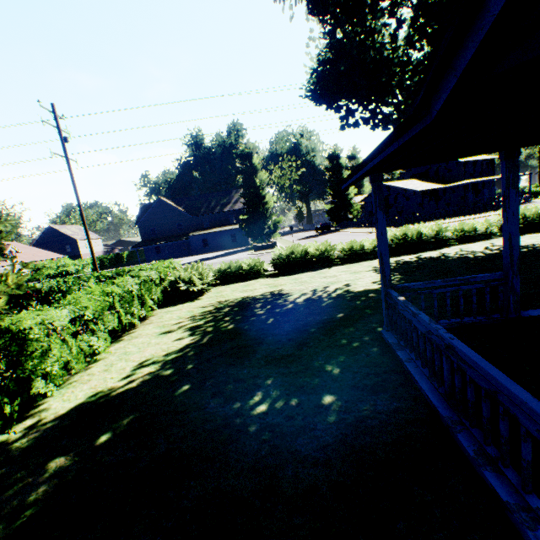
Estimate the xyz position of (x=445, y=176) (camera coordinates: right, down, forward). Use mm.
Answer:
(29483, -15625, 45250)

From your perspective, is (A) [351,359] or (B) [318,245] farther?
(B) [318,245]

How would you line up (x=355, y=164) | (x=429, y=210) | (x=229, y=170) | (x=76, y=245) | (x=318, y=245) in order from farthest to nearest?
(x=355, y=164), (x=76, y=245), (x=229, y=170), (x=429, y=210), (x=318, y=245)

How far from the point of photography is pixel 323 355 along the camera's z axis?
5.84 meters

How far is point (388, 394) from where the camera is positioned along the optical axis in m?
4.30

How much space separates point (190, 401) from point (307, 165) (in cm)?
8061

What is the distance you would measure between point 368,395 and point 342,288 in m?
6.78

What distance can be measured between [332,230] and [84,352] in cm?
4727

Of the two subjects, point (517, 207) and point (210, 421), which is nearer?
point (210, 421)

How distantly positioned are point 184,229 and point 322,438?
51649 mm

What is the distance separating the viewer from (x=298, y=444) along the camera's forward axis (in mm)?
3629

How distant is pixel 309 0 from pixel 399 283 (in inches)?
537

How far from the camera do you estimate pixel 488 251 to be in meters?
13.2

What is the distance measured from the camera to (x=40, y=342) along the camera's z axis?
18.8 feet

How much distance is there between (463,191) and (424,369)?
5212 centimetres

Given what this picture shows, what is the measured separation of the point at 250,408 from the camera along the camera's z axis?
450 cm

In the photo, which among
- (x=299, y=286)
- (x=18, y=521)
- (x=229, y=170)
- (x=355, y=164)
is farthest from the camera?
(x=355, y=164)

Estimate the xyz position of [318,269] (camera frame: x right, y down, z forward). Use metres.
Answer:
(2.80, -0.02, 15.58)

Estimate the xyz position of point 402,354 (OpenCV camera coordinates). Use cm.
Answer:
(245, 158, 502)

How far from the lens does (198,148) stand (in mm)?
61812

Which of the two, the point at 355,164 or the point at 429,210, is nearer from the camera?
the point at 429,210

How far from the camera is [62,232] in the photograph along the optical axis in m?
64.0

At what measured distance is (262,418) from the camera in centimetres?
421
